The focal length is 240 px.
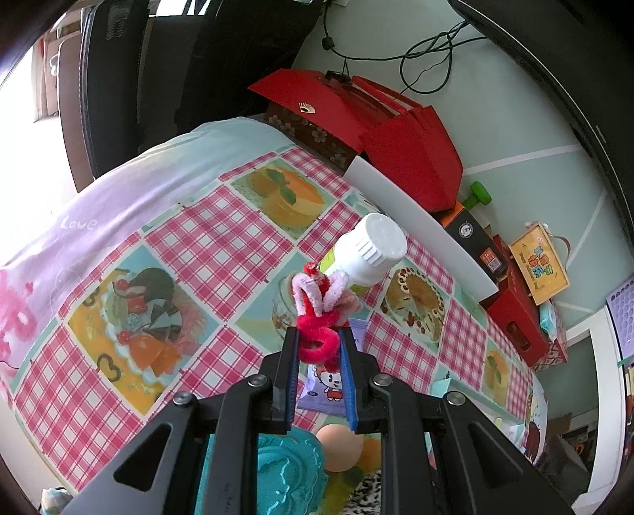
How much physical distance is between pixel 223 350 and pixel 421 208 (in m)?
0.39

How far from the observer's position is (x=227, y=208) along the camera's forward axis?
0.863 ft

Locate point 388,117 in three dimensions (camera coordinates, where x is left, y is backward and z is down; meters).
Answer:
(-0.174, -0.478, -0.371)

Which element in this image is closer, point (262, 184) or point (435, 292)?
point (262, 184)

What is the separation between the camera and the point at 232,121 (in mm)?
351

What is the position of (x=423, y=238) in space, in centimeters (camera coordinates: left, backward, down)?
(-20.5, -42.6, -6.5)

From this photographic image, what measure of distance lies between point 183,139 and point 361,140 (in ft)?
1.01

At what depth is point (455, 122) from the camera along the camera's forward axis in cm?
48.2

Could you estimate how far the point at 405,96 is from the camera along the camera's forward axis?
0.50 meters

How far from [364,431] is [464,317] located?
0.38 metres

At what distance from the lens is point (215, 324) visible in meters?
0.20

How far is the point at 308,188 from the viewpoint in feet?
1.11

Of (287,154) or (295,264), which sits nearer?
(295,264)

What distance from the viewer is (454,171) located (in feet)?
1.49

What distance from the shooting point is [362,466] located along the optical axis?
18.2 centimetres

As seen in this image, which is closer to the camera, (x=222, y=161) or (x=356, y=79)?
(x=222, y=161)

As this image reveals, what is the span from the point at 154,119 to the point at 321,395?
30.97 inches

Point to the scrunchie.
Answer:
(369,491)
